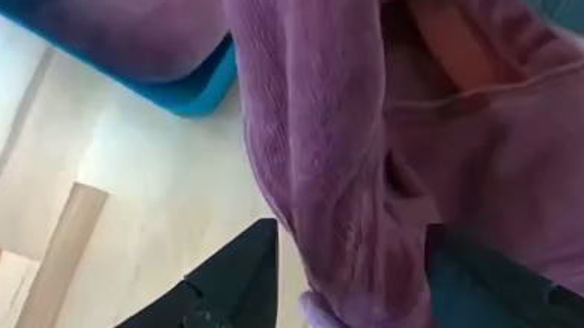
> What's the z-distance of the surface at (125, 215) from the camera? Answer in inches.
11.9 in
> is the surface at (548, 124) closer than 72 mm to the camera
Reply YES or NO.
NO
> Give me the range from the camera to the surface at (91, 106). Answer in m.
0.309 m
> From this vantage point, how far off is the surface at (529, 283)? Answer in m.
0.075 m
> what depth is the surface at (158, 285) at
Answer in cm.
29.7 cm
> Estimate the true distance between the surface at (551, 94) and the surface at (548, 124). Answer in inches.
0.4 in
